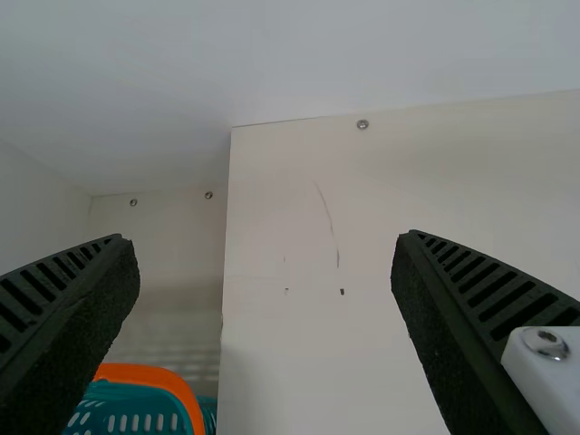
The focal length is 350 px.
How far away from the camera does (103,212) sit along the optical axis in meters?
0.629

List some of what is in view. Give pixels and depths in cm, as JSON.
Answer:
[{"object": "orange-rimmed teal basket", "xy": [149, 373], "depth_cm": 31.9}]

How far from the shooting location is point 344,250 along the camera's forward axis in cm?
38.7

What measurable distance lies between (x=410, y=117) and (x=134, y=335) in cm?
50.2

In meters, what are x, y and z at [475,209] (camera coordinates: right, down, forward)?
(0.202, -0.002, 0.384)

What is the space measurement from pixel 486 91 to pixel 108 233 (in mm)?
612

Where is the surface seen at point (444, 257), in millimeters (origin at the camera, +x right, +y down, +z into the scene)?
(44, 13, 100)

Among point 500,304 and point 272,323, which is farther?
point 272,323

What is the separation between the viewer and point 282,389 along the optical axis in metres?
0.339

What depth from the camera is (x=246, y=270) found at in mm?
393

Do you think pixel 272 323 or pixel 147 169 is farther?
pixel 147 169

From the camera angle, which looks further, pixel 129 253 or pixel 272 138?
pixel 272 138

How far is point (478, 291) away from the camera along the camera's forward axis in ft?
0.273

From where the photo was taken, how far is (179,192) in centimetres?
62.4

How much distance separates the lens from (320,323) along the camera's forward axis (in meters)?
0.359

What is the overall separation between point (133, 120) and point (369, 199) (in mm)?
314

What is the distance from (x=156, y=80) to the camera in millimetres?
392

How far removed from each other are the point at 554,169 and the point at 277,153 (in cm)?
31.7
